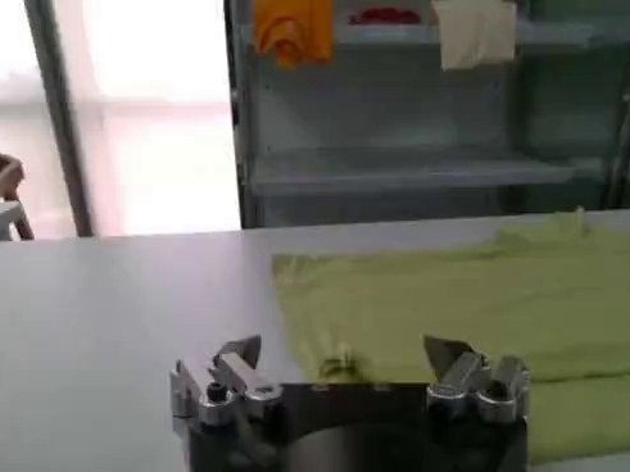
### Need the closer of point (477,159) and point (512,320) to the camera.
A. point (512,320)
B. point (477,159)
A

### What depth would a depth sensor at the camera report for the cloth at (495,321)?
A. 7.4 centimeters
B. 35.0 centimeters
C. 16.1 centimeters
B

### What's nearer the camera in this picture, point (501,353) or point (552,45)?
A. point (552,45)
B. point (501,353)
B

